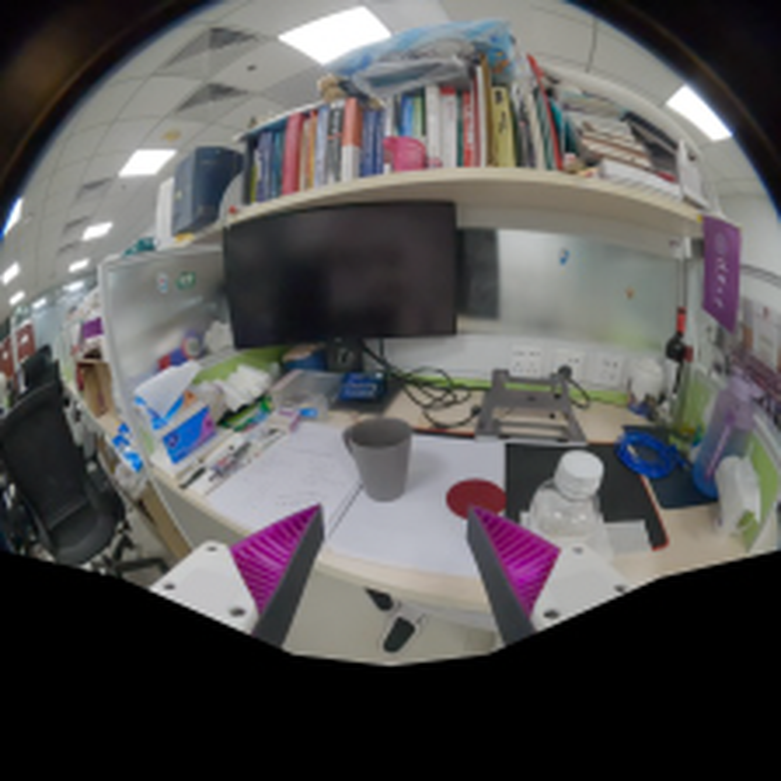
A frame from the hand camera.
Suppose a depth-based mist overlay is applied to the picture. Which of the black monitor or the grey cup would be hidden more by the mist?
The black monitor
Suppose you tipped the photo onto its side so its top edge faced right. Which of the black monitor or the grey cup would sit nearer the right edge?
The black monitor
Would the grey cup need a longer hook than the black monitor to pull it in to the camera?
No
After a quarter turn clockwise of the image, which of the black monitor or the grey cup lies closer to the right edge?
The black monitor
